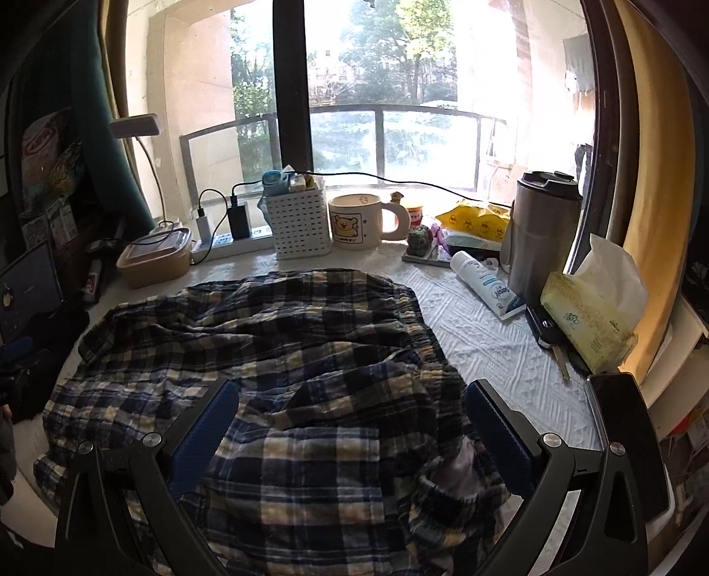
By how much does the camera's distance to the spot at (547, 144) exceed its distance to the spot at (301, 76)?
A. 200 cm B. 77 cm C. 124 cm
Answer: B
hey which is further back, the spot at (173, 142) or the spot at (326, 470)
A. the spot at (326, 470) B. the spot at (173, 142)
Answer: B
Find the distance between the spot at (248, 171) and the camera.
A. 391 cm B. 181 cm
Answer: B
What depth would a depth sensor at the camera report for the spot at (375, 272)?
A. 9 cm B. 19 cm C. 39 cm
Answer: C
Where along the depth axis is the spot at (177, 188), counting from the camera?
A. 167 cm B. 62 cm C. 37 cm D. 101 cm
Answer: A
